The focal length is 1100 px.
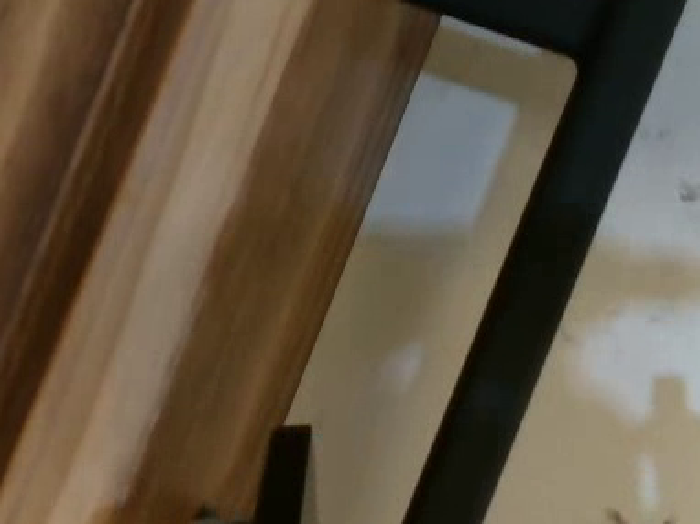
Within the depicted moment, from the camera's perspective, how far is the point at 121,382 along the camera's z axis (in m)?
0.184

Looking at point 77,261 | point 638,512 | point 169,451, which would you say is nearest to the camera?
point 77,261

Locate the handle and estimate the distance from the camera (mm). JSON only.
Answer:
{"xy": [556, 224], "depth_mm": 217}

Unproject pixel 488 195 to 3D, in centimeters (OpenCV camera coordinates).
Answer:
(3.7, -1.8, 29.6)

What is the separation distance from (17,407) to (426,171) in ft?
0.504

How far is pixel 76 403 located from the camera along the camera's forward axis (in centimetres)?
17.9

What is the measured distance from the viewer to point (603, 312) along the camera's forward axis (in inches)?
11.33

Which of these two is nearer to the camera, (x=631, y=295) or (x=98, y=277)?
(x=98, y=277)

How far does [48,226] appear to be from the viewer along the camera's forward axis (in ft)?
0.575

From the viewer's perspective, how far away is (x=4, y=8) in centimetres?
17.4

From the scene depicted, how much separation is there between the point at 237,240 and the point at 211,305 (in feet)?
0.041

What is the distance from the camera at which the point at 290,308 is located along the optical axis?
25.4cm

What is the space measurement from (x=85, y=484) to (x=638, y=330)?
0.515 ft

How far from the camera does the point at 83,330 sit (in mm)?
176

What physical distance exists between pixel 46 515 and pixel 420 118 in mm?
160

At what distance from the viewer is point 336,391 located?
30.0cm

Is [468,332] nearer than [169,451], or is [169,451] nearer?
[169,451]

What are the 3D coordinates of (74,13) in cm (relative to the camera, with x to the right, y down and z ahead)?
(-4.3, -3.8, 17.2)
